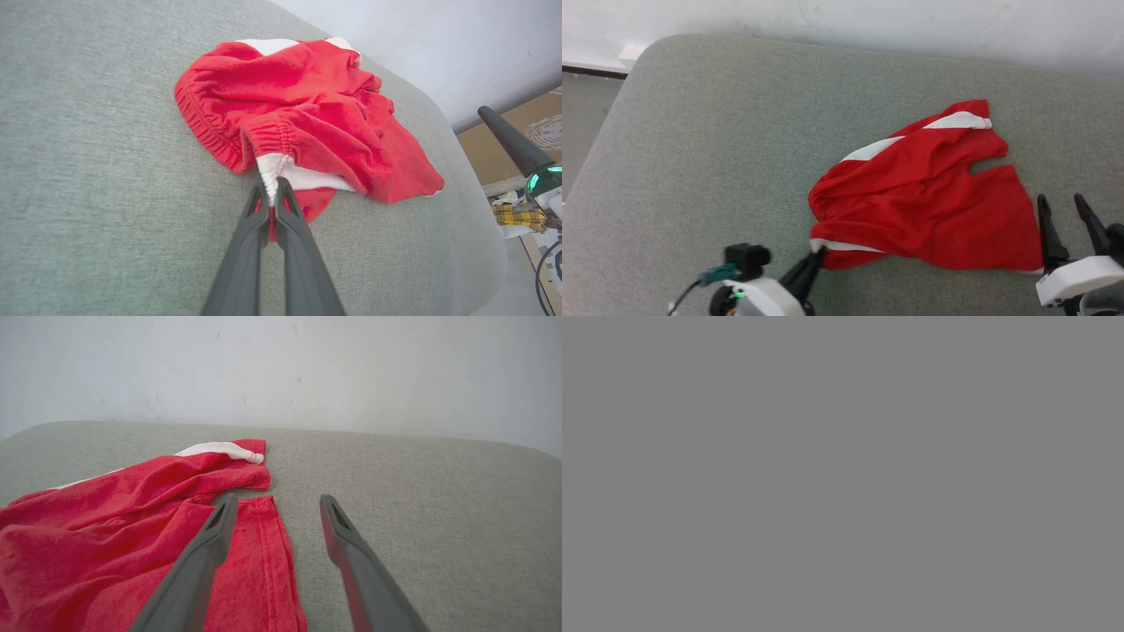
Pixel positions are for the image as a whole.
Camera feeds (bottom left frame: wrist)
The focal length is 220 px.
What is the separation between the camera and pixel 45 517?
0.666 feet

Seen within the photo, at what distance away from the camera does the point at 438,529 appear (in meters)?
0.204

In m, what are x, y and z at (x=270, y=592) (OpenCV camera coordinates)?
(-0.007, 0.090, 0.162)

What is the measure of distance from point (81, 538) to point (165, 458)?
11.4 cm

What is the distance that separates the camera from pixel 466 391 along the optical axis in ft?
1.254

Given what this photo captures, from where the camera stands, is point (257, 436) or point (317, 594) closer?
point (317, 594)

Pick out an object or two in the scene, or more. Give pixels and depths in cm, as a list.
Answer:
- leg hem [263, 544]: 19.4 cm

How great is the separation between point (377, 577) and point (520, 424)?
0.564 m

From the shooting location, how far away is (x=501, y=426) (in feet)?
1.336

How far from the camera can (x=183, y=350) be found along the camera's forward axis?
0.438 meters

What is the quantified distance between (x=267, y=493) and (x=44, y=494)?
0.231 m

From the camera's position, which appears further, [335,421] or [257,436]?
[335,421]

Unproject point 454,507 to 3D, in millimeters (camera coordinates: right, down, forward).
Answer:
(185, 36, 224)

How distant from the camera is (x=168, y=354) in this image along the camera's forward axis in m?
0.450

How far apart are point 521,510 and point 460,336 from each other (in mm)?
284

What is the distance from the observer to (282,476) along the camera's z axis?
0.267 m

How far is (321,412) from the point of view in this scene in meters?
0.471

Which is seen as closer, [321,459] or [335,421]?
[321,459]
